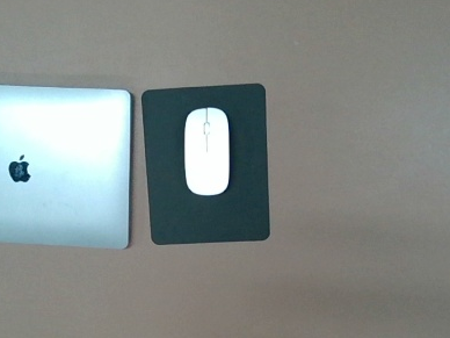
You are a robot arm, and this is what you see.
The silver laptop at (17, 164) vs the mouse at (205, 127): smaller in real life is the mouse.
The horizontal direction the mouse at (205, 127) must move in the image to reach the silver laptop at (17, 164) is left.
